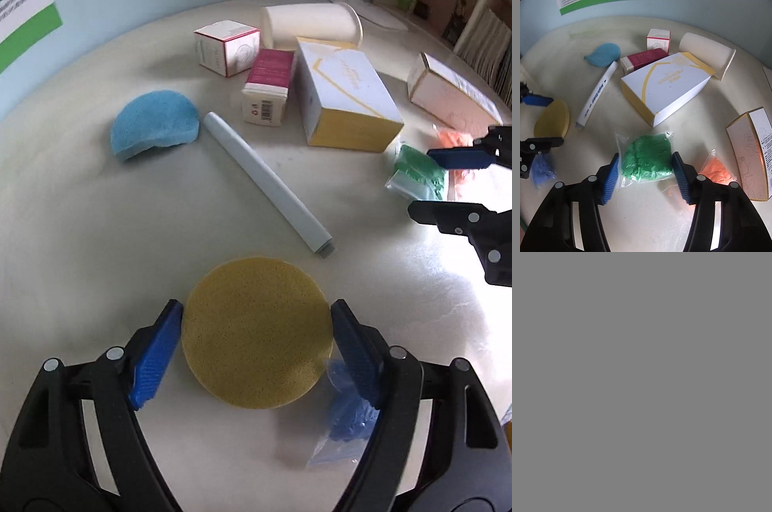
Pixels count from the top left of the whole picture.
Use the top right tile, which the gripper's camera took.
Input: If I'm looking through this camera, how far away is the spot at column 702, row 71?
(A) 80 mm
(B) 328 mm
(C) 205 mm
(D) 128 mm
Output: D
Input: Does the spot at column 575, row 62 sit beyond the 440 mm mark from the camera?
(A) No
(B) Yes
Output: A
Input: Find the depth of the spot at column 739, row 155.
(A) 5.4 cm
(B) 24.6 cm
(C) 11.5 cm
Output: C
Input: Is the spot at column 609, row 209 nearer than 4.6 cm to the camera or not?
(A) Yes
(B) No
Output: B
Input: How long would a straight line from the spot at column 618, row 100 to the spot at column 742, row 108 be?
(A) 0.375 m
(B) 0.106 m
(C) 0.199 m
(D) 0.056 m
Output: C
